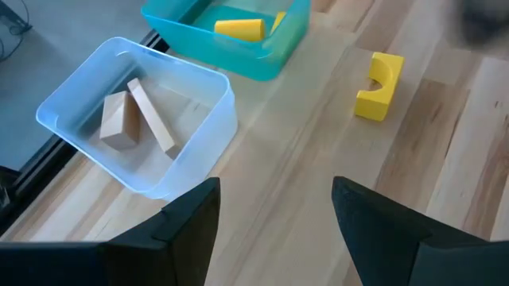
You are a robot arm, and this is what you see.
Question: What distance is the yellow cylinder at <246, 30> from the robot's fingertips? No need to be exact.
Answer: 0.27 meters

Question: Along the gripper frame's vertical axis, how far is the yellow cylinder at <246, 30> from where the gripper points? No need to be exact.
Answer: 0.08 meters up

